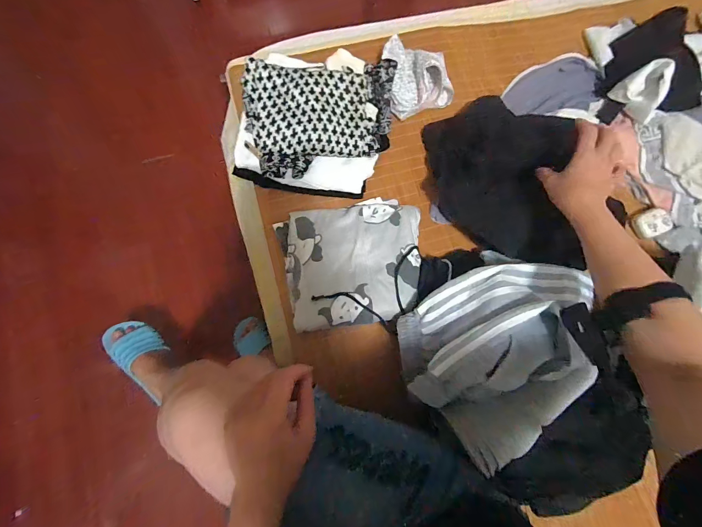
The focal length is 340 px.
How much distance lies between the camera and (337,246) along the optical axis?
582mm

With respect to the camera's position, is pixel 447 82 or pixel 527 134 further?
pixel 447 82

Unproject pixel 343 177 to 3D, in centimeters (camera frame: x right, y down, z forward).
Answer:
(-1.4, -15.4, 61.4)

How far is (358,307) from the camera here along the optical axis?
550 millimetres

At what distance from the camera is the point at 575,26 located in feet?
2.61

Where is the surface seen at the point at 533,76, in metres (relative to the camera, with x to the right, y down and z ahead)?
(0.389, -0.398, 0.725)

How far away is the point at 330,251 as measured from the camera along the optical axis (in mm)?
580

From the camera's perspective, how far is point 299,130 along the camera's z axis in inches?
22.07

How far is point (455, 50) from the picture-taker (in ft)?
2.47

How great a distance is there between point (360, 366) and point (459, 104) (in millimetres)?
565

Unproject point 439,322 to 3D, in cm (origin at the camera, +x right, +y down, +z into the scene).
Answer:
(13.3, 8.7, 51.0)

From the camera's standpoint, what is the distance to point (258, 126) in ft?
1.82

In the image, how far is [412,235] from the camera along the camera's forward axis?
61.7 centimetres

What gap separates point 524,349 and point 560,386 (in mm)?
76

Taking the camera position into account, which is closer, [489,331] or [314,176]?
[489,331]

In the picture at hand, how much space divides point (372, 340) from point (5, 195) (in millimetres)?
1453

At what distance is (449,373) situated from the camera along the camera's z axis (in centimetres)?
43.8

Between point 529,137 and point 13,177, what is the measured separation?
1.70 meters

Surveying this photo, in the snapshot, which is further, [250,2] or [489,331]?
[250,2]

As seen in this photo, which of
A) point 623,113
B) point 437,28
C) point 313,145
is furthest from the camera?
point 437,28

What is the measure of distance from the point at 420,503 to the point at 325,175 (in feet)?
1.66

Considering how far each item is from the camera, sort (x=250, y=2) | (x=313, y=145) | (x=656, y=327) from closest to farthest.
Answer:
(x=656, y=327), (x=313, y=145), (x=250, y=2)

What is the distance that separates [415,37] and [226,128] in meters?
0.48
